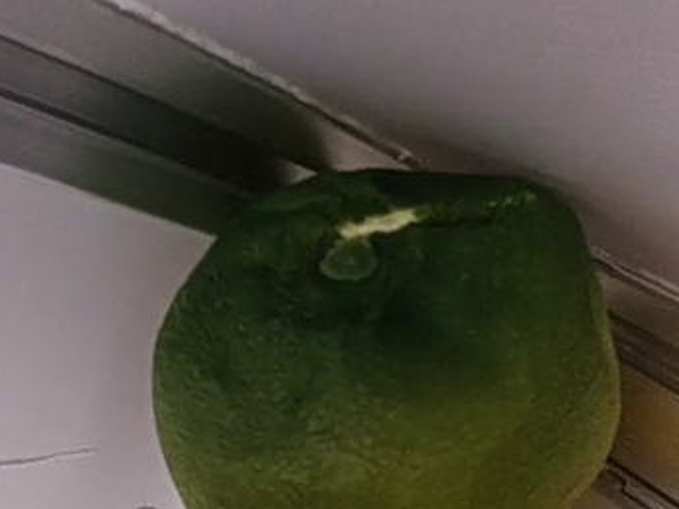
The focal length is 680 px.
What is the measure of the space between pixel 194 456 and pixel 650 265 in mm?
71

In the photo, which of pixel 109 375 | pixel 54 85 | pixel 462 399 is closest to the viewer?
pixel 462 399

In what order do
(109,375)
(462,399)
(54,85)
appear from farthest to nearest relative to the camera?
(109,375) > (54,85) > (462,399)

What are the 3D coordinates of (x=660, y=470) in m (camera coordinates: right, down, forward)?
(0.052, 0.035, 0.098)

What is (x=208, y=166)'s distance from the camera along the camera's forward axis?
0.432 feet

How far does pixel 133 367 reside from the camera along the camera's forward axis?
147mm

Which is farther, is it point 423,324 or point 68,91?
point 68,91

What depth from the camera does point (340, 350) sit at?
0.257 feet

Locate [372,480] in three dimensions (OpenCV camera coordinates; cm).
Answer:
(0.4, 2.6, 7.5)

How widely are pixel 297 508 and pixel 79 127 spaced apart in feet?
0.248

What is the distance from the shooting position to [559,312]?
8.0 centimetres

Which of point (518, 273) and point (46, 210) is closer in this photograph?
point (518, 273)

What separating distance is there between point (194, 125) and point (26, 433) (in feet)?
0.258

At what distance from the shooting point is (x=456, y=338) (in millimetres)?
77

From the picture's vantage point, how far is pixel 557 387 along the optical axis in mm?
78

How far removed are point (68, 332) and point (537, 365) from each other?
97 mm

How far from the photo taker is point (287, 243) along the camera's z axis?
8.5cm

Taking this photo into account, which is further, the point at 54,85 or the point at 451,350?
the point at 54,85

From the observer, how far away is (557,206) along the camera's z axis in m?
0.088

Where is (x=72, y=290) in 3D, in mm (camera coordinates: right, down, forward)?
(-53, 8, 129)

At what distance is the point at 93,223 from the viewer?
4.93 inches

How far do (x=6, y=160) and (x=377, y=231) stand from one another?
0.222ft
